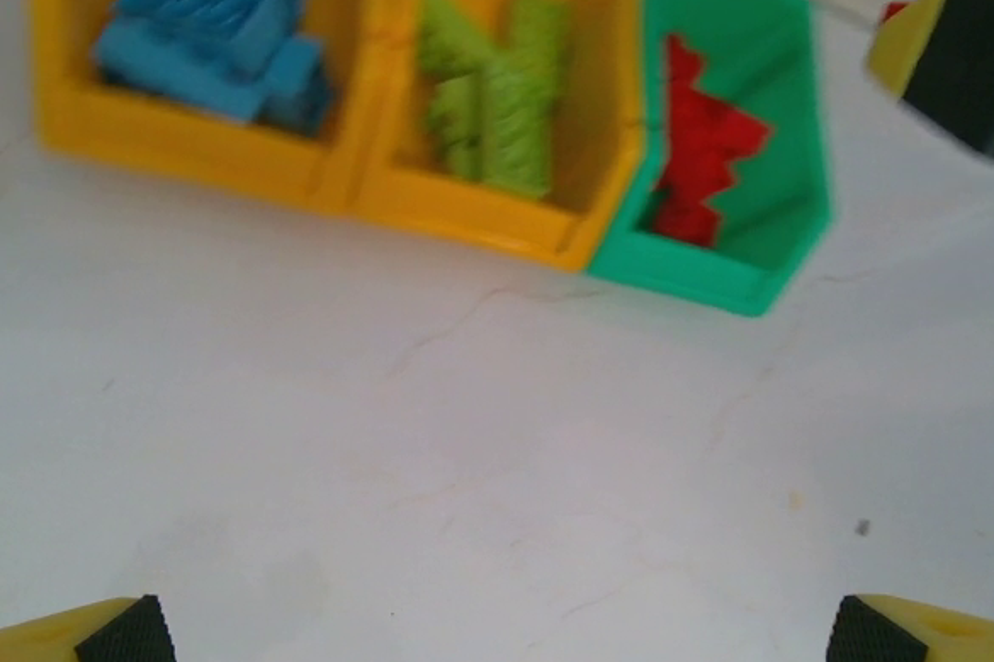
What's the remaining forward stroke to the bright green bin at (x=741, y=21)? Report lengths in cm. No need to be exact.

37 cm

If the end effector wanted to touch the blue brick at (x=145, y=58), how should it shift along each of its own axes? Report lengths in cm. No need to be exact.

Left 14 cm, then up 7 cm, then forward 23 cm

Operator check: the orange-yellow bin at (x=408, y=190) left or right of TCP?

Left

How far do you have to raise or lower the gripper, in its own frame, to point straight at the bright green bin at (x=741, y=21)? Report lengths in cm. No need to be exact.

Up 9 cm

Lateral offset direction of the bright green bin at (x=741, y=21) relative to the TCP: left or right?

Right

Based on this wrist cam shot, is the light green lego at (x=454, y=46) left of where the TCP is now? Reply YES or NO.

YES

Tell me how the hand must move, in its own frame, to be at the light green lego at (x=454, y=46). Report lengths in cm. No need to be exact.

Left 2 cm, then up 8 cm, then forward 30 cm

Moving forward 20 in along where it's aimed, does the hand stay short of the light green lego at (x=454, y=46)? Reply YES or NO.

NO

